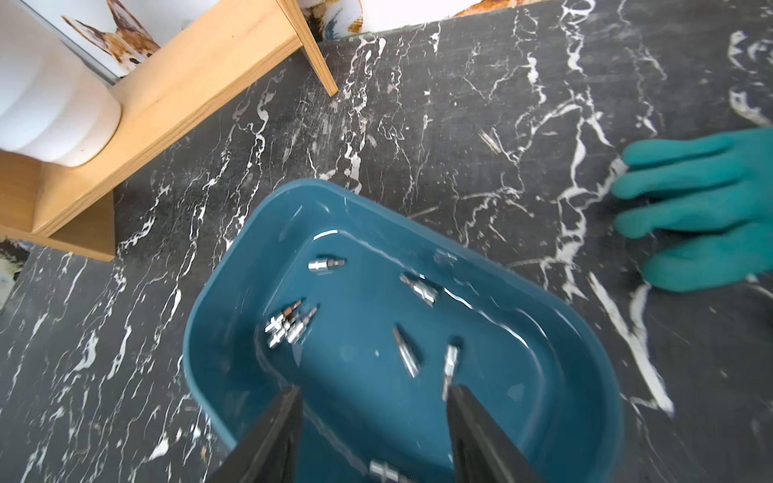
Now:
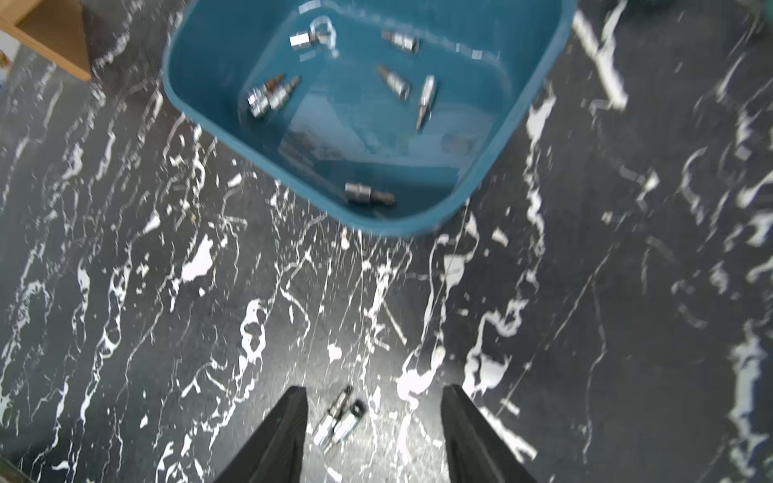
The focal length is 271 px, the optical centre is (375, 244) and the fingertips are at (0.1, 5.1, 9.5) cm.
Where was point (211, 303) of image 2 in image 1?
out of view
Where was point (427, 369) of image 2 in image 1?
out of view
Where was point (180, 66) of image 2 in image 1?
[200, 327]
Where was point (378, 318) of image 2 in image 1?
out of view
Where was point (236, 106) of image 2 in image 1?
[254, 333]
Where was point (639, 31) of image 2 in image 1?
[669, 320]
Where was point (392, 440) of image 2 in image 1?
out of view
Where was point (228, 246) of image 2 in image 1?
out of view
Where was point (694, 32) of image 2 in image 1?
[732, 333]
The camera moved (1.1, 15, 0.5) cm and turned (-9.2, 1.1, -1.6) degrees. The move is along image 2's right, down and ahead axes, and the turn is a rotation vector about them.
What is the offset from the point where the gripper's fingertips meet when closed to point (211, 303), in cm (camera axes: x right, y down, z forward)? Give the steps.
Same point in image 1: out of view, so can't triangulate
Depth: about 22.9 cm
Right of the camera: about -13.9 cm
Down from the camera: about 4.7 cm
Offset = (right, down, depth) - fingertips = (-13.9, 4.7, 22.9) - (0.1, 5.1, 9.5) = (-14.0, -0.4, 13.4) cm
Between the fingers? no
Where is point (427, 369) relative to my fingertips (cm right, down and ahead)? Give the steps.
Same point in image 1: out of view, so can't triangulate
Depth: about 17.3 cm
Right of the camera: about 3.3 cm
Down from the camera: about 7.5 cm
Offset = (right, down, depth) - fingertips = (3.3, 7.5, 17.3) - (0.1, 5.1, 9.5) = (3.2, 2.4, 7.8) cm
Between the fingers? no
